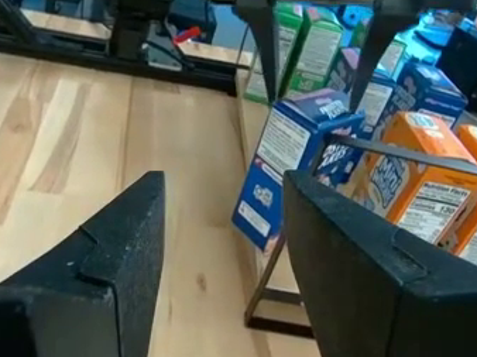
Query: What's the along-axis gap between the gripper tips and the blue box located at (311, 115) in millimeters? Return JSON.
Result: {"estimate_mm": 210}
Query: What's the along-axis gap between the gripper tips and the black frame bar located at (264, 323) in millimeters? Return JSON.
Result: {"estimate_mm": 185}
Query: What's the along-axis gap between the gripper tips and the orange box located at (417, 195) in millimeters? Return JSON.
Result: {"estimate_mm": 189}
Query: up or down in the picture so the gripper points at the black frame bar located at (264, 323)
Return JSON.
Result: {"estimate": "down"}
Query: Operator question: how far should I jog the arm left/right and up/down to center on the orange box located at (417, 195) in millimeters? Return JSON. Positive means right and down.
Result: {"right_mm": 149, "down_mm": 110}
Query: With a tolerance of 50 millimetres, is the gripper pointed at the blue box located at (311, 115)? Return JSON.
Result: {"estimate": false}
Query: Relative to my fingertips, how far to the side is the black frame bar located at (264, 323) in millimeters? Return JSON. Positive means right.
Result: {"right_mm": 47}
